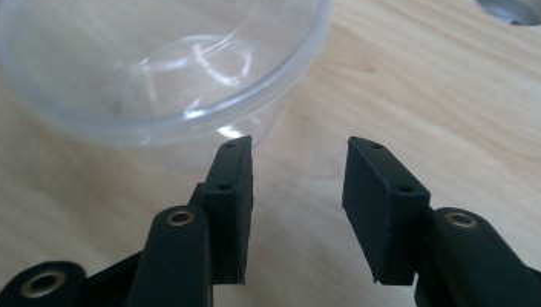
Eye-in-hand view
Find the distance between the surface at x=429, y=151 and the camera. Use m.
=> Maybe 0.159 m.
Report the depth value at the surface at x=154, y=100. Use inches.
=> 6.9 in or so.
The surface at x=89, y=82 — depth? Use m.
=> The surface at x=89, y=82 sits about 0.182 m away.
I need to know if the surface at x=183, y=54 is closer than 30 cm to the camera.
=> yes
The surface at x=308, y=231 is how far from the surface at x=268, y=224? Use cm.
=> Around 1.7 cm.
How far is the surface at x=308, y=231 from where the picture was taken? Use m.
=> The depth is 0.143 m.
